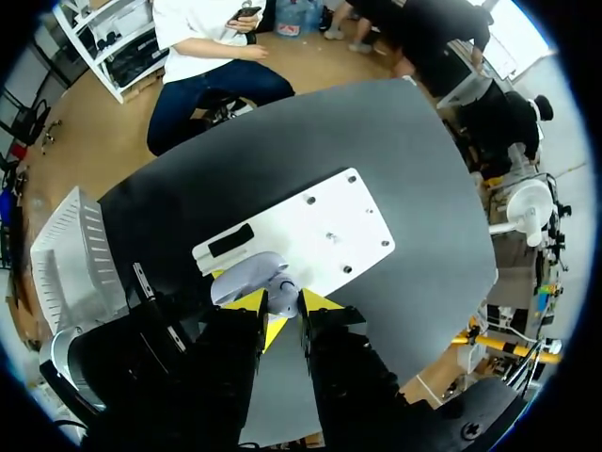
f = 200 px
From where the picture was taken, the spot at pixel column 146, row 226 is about 27.9cm away.
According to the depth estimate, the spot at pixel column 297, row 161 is 32.1cm from the camera.
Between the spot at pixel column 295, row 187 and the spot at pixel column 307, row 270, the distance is 13.0cm.
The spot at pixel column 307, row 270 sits 29.1cm from the camera.
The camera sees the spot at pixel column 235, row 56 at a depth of 59.0cm.
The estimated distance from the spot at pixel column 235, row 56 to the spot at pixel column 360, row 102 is 60.3cm.
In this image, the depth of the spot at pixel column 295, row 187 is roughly 31.4cm.
